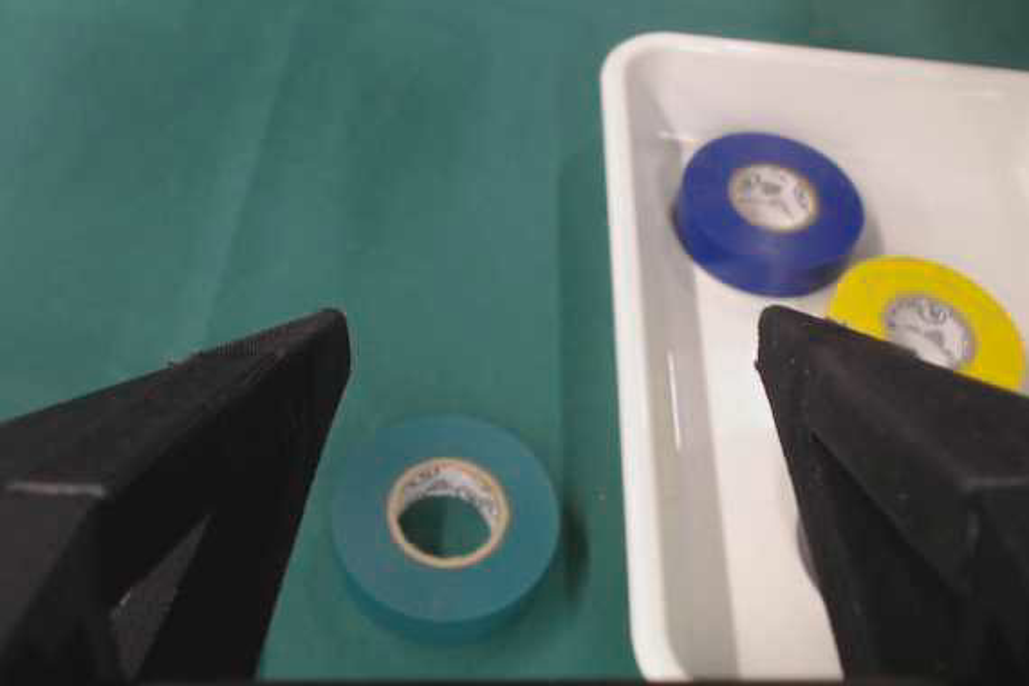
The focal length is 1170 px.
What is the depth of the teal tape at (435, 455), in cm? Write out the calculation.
True span ≈ 6.9 cm
Opposite edges: (333, 528), (558, 528)
Apparent span = 558 − 333 = 225 px
Depth = focal length × true span / apparent span = 1170 × 6.9 / 225 = 35.9 cm
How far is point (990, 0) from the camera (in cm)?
60.6
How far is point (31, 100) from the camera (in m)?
0.461
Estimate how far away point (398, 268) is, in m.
0.438
